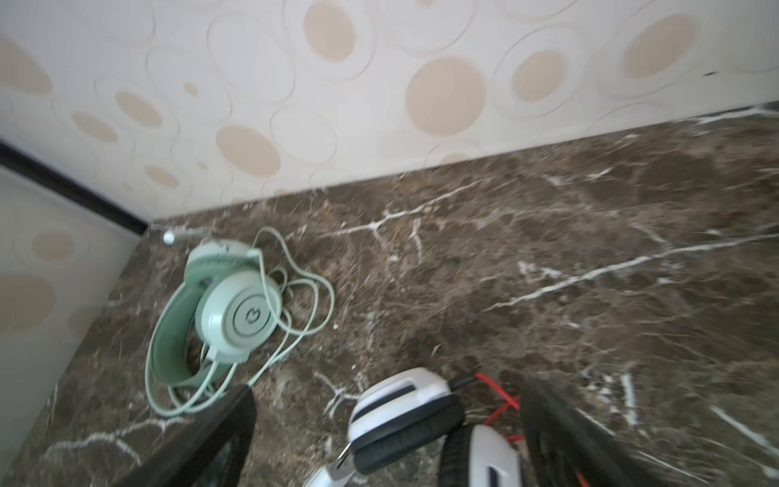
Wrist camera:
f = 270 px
Is pulling the mint-green headset at (228,296) to the right in the photo a way to move it away from the earcup at (396,445)?
A: no
B: yes
-> A
To widen the gap between the mint-green headset at (228,296) and the earcup at (396,445) by nudging only the earcup at (396,445), which side of the earcup at (396,445) do you touch, right or left, in the camera's view?
A: right
B: left
-> B
Does the earcup at (396,445) fail to be nearer the camera than the mint-green headset at (228,296)?
A: no
B: yes
-> A
Cutting a taut straight cable from the camera to each object, which object, the mint-green headset at (228,296) or the earcup at (396,445), gets the shorter cable?
A: the earcup
B: the mint-green headset
-> A
